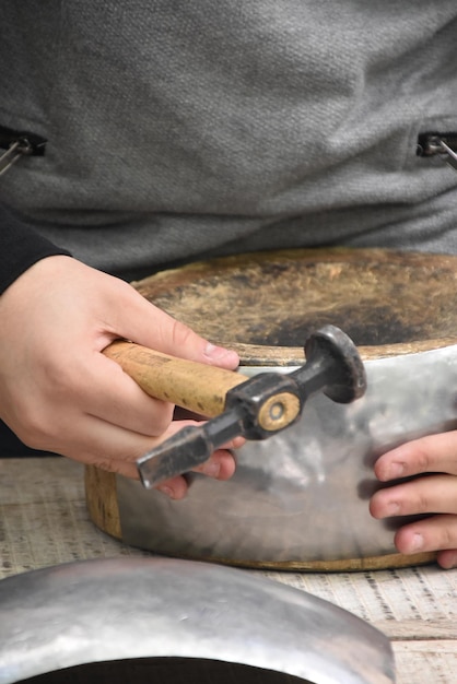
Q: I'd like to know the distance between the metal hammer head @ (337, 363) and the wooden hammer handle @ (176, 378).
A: ~9.1 centimeters
